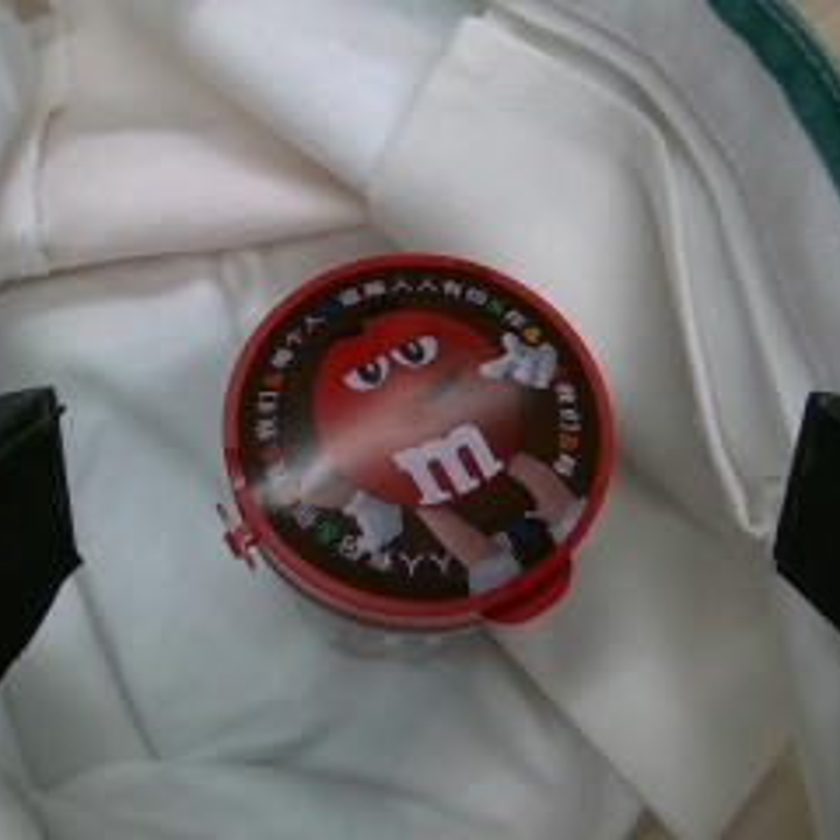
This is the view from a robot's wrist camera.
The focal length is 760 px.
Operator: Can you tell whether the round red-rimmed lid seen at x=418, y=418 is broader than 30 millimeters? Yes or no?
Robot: Yes
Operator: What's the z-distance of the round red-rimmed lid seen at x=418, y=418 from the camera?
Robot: 12.2 centimeters
